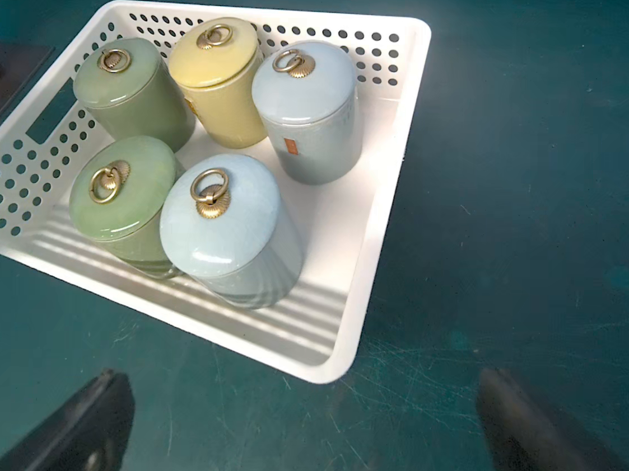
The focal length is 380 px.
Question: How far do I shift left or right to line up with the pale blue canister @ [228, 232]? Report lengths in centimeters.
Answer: left by 4.2 centimetres

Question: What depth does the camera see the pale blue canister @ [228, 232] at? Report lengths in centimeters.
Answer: approx. 22.6 centimetres

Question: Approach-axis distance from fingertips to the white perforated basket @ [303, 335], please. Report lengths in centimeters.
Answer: approx. 14.2 centimetres

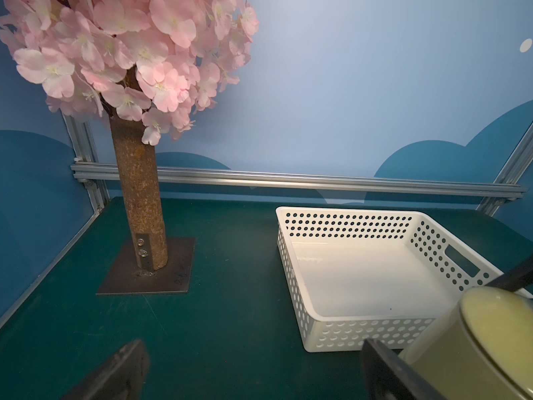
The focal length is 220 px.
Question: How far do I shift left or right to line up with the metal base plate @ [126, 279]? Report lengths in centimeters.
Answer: left by 21.0 centimetres

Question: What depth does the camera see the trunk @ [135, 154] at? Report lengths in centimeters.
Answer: approx. 28.9 centimetres

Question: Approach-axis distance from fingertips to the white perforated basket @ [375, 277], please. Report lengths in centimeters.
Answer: approx. 26.3 centimetres

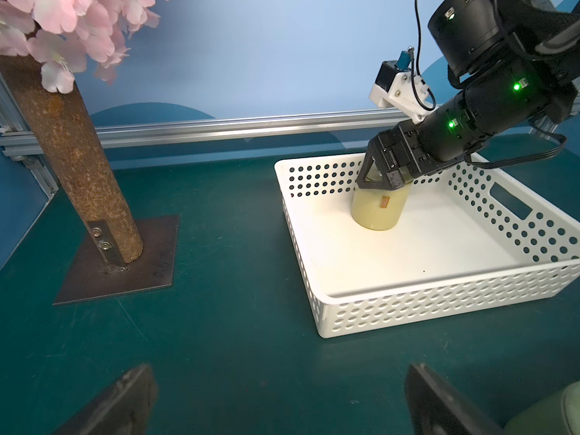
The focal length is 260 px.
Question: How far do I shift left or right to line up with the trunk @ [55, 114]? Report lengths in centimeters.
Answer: left by 20.2 centimetres

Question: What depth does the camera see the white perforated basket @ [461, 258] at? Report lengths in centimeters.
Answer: approx. 36.5 centimetres

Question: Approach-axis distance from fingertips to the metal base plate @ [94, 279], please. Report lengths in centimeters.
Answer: approx. 20.8 centimetres

